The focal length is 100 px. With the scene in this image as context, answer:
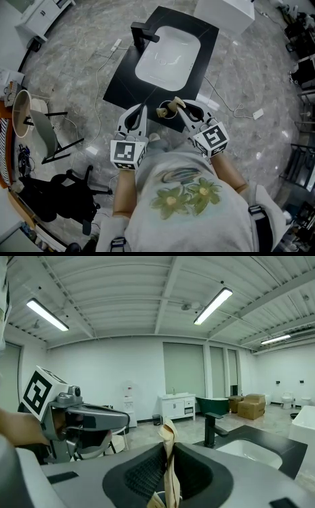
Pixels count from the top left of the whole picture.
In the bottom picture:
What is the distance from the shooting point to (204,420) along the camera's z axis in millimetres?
2906

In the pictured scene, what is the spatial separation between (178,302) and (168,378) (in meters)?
2.318

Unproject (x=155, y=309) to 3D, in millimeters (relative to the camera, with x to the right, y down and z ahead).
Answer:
(-74, -1888, 2385)

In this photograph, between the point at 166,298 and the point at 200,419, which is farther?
the point at 200,419

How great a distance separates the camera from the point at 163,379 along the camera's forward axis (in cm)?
346.2

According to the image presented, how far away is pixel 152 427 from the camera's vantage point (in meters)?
2.912

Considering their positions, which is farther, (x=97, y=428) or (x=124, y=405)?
(x=124, y=405)

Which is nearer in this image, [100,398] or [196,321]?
[196,321]

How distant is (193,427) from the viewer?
254.8cm

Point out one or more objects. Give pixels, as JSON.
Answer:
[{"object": "tan paper-wrapped toothbrush", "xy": [170, 478]}]

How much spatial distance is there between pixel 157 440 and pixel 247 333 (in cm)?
512.1

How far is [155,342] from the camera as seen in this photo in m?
3.489

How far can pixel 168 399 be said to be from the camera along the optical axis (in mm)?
2963

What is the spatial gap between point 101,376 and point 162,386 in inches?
81.00

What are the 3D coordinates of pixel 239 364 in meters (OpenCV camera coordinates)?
(4.008, -0.964, 4.080)

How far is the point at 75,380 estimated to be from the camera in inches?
122.20

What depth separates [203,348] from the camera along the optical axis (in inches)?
148.95

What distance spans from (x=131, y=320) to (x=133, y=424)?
121.73 inches
